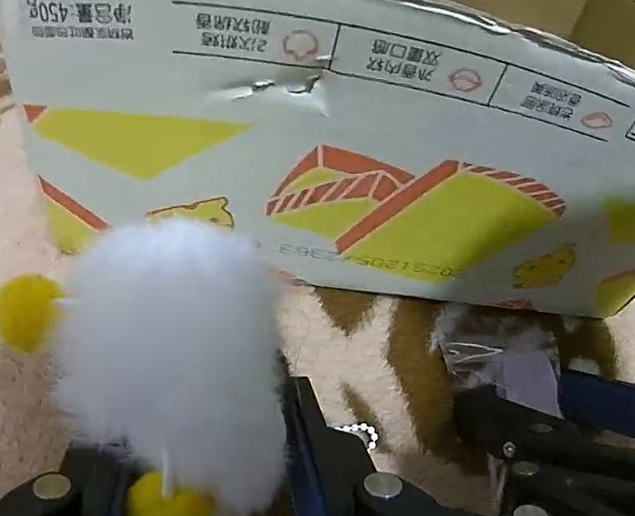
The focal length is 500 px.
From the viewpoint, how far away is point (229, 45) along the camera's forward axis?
101 mm

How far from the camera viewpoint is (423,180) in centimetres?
13.5

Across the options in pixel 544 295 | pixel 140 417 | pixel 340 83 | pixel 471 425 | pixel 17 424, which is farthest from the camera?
pixel 544 295

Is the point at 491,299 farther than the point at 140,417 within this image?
Yes

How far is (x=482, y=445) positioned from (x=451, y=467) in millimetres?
17

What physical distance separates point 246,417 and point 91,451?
0.095ft

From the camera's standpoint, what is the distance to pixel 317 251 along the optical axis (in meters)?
0.162

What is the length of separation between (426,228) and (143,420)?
105mm

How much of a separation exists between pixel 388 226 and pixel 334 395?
0.189 ft

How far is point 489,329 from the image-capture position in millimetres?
194

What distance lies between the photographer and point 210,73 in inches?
4.18

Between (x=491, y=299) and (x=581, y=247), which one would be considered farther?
(x=491, y=299)

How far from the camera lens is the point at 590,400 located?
0.550 ft

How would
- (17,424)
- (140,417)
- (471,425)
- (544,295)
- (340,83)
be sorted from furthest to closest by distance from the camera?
(544,295)
(471,425)
(17,424)
(340,83)
(140,417)

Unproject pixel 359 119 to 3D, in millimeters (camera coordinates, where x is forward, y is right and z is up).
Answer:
(118, 11, 34)

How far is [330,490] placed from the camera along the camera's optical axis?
8.1cm

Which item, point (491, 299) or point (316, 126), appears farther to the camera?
point (491, 299)

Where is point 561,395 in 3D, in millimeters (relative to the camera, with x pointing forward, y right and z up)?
(178, 100, -53)

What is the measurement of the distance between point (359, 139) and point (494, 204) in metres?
0.049

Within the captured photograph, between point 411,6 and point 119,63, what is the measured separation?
0.066 m

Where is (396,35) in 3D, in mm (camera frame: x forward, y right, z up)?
(99, 19, 47)

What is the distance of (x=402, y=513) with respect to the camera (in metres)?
0.074

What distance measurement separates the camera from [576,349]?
200 mm
